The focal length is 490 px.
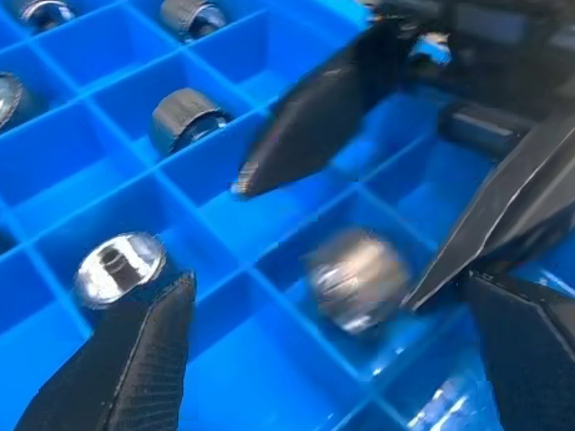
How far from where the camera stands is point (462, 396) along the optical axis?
16.3cm

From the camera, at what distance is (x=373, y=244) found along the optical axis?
15.1 centimetres

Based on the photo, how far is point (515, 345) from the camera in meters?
0.084

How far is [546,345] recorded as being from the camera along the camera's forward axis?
0.075m

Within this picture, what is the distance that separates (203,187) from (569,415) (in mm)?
165

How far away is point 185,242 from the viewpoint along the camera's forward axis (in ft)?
0.655

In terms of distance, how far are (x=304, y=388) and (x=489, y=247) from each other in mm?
87

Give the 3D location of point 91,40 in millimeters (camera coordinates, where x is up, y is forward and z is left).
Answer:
(90, 256, 101)

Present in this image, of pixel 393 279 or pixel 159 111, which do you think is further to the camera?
pixel 159 111

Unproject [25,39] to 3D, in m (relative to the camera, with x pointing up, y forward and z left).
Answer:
(0.088, 0.247, 0.131)

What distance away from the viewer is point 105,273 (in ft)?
0.558

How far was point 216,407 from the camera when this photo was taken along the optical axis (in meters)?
0.160

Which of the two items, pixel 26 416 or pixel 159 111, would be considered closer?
pixel 26 416

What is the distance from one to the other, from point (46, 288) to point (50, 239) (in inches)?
0.81

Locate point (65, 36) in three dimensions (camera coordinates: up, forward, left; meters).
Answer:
(0.089, 0.247, 0.111)

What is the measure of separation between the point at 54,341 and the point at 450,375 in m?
0.142

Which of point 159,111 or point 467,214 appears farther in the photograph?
point 159,111

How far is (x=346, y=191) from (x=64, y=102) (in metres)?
0.149

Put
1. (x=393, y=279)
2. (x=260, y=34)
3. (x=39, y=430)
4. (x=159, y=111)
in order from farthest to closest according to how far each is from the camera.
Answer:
(x=260, y=34) → (x=159, y=111) → (x=393, y=279) → (x=39, y=430)

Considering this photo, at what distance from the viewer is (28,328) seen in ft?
0.585

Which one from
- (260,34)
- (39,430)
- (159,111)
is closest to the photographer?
(39,430)

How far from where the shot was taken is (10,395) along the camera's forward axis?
6.42 inches

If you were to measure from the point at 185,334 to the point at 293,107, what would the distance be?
3.05 inches
